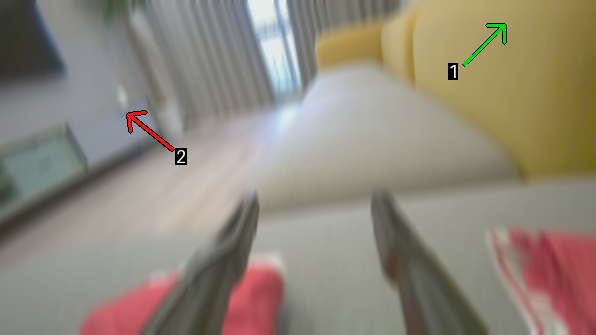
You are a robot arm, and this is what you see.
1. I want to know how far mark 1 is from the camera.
52 cm, roughly.
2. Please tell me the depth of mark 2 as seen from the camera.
About 258 cm from the camera.
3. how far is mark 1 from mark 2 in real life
Just about 283 cm.
